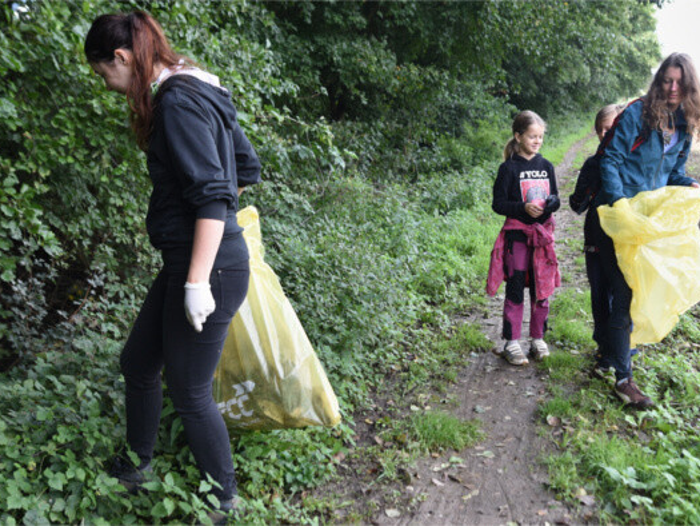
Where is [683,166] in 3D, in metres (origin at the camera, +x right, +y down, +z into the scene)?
(2.00, -0.58, 3.53)

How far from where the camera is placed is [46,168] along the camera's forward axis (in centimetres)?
301

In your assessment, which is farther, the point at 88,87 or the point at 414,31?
the point at 414,31

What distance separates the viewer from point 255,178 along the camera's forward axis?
2.47 meters

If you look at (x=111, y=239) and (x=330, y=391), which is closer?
(x=330, y=391)

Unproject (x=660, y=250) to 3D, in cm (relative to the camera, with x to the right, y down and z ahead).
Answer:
(168, -7, 317)

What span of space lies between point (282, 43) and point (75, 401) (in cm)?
662

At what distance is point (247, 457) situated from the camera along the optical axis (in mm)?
2717

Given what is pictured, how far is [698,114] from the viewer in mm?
3202

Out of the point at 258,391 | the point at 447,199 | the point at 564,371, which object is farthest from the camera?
the point at 447,199

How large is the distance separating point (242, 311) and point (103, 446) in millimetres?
876

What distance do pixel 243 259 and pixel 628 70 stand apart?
1194 inches

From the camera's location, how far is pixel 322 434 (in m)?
3.05

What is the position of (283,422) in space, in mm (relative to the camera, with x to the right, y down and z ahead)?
(-296, 704, 2526)

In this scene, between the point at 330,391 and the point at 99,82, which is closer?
the point at 330,391

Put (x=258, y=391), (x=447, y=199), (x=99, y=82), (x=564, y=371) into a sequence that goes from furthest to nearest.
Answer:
(x=447, y=199)
(x=564, y=371)
(x=99, y=82)
(x=258, y=391)

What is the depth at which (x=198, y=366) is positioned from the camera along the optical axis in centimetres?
214

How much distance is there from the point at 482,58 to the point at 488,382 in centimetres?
843

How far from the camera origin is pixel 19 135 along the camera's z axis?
2866 millimetres

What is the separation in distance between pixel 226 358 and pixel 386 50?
341 inches

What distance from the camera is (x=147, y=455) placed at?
245cm

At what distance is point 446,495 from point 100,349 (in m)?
1.96

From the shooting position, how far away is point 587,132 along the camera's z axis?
24.8 m
